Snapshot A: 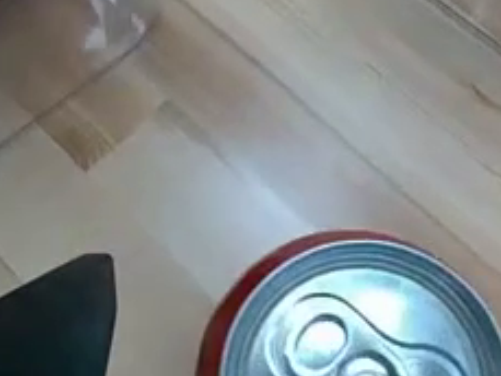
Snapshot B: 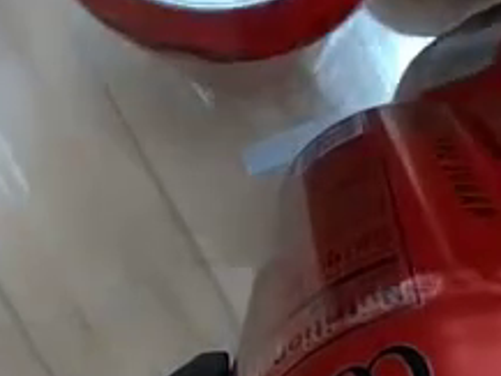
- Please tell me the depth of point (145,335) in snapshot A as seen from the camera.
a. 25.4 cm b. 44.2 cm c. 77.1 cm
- a
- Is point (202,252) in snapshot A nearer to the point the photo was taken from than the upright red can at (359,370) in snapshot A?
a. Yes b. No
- b
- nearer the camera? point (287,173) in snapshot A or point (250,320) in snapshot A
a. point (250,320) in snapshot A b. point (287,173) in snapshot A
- a
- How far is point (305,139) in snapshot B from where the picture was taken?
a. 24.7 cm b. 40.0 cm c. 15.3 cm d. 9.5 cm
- a
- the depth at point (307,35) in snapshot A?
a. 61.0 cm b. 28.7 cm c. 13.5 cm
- b
